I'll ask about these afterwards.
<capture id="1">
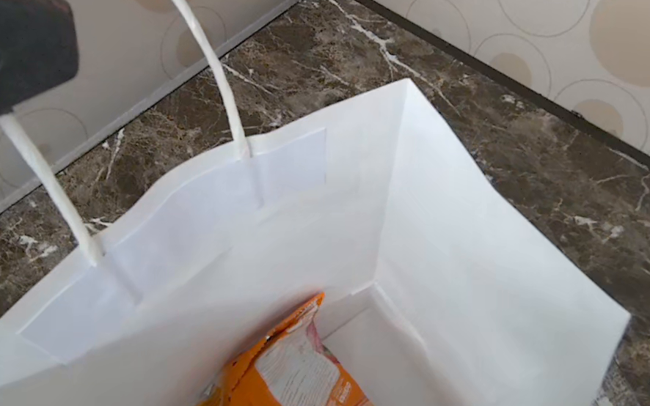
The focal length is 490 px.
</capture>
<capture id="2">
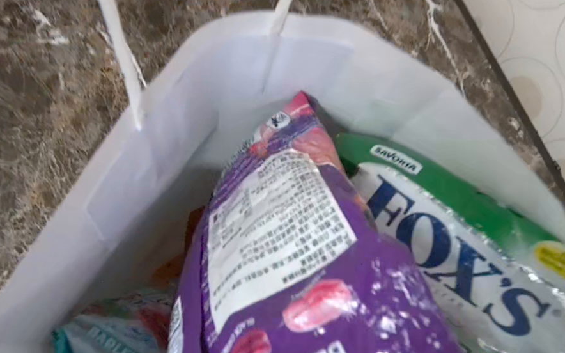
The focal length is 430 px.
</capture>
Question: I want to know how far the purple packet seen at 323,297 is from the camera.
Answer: ~11 centimetres.

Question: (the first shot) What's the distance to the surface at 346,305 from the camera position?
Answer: ~39 centimetres.

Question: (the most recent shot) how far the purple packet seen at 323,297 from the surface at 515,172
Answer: ~10 centimetres.

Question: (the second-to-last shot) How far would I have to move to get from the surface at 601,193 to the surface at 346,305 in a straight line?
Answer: ~29 centimetres.

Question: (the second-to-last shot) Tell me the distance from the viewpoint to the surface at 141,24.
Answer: ~59 centimetres.

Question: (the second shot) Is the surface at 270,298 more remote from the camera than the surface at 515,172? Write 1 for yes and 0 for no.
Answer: 0

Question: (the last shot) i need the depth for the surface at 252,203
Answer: ~15 centimetres.

